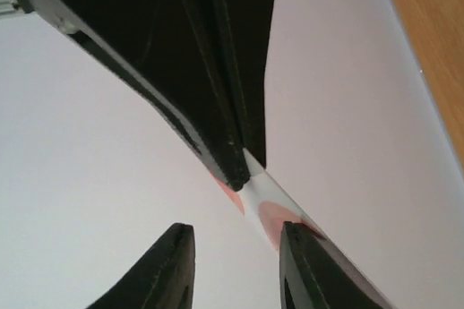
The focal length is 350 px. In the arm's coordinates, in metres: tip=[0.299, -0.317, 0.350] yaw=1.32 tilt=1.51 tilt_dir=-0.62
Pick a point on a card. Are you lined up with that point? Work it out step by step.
Card: pixel (261, 205)
Where the gripper would land if lowered vertically: (284, 235)
Gap right in the picture ≈ -0.005 m
Gap up in the picture ≈ -0.010 m, after correcting for the viewing angle (in raw pixels, the point is above the landing spot)
Picture right, in the arm's axes = (cos(yaw), sin(yaw)) = (cos(1.32), sin(1.32)) = (0.248, 0.969)
Picture up, in the arm's axes = (-sin(yaw), cos(yaw)) = (-0.969, 0.248)
Move = gap right × picture right + gap up × picture up = -0.005 × (0.248, 0.969) + (-0.010) × (-0.969, 0.248) = (0.008, -0.007) m
Goal = tip + move = (0.299, -0.317) + (0.008, -0.007) = (0.307, -0.324) m
Length of the move = √(0.008² + (-0.007)²) = 0.011 m
Lined up (within 0.02 m)? 0.011 < 0.02, so yes
